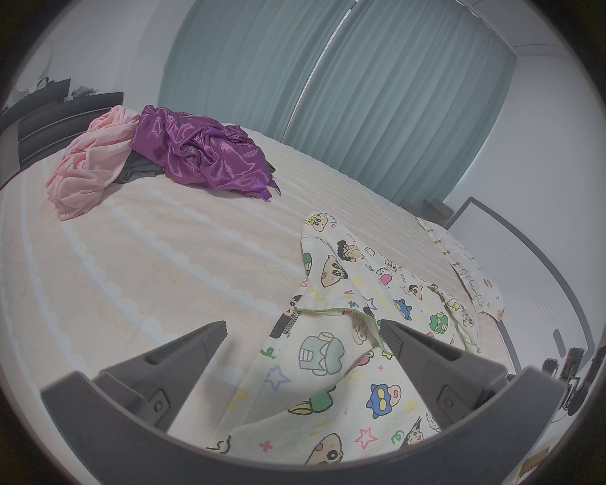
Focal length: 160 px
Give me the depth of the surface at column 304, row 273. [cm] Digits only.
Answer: 23.0
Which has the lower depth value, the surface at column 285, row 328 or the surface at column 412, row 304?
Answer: surface at column 285, row 328
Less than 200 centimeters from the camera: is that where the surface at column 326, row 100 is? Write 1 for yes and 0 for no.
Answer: 1
